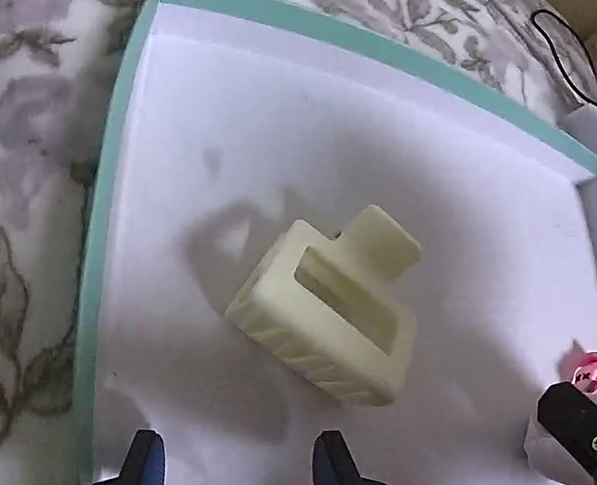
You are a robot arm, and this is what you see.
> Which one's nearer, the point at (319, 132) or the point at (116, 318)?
point at (116, 318)
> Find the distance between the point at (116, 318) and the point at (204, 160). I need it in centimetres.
6.3
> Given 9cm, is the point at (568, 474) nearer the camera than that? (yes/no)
No.
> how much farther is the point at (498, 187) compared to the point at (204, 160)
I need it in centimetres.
7.1
